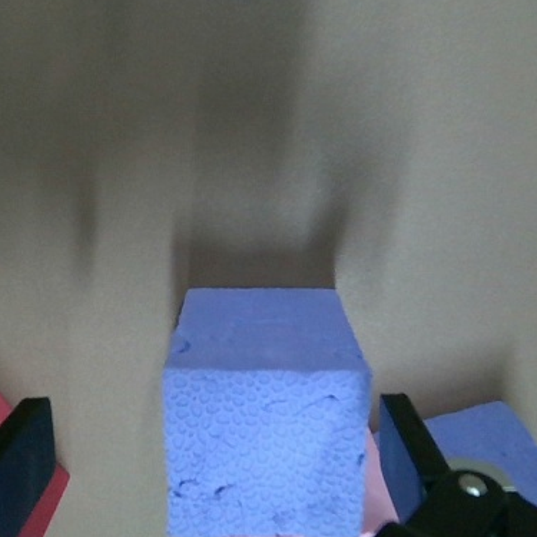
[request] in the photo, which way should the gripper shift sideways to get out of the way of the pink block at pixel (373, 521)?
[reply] Left
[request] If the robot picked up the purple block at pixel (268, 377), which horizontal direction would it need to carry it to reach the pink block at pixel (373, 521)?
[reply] Right
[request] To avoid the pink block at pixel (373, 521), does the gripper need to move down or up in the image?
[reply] Up
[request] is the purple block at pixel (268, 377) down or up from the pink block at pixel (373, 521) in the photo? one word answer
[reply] Up
